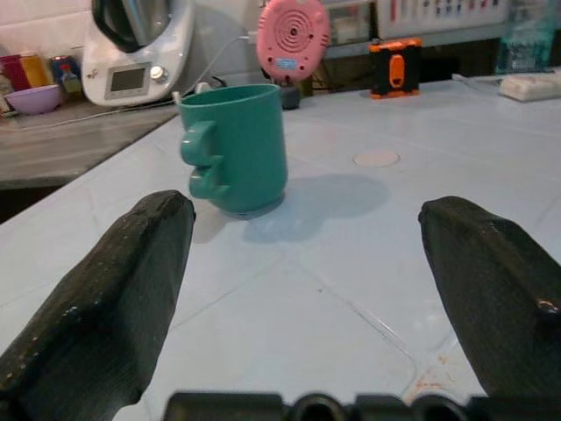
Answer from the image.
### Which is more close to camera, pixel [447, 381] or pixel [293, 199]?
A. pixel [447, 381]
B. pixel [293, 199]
A. pixel [447, 381]

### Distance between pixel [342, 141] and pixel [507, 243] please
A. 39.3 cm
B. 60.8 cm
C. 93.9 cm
A. 39.3 cm

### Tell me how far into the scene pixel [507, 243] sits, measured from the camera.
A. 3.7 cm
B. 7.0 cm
B. 7.0 cm

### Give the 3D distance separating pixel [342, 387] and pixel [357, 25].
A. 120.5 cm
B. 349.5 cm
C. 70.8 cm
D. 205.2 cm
C. 70.8 cm

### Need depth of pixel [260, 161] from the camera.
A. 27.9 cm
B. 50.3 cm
A. 27.9 cm

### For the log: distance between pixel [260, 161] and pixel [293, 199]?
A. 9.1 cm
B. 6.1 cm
B. 6.1 cm

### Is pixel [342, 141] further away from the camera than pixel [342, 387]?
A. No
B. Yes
B. Yes

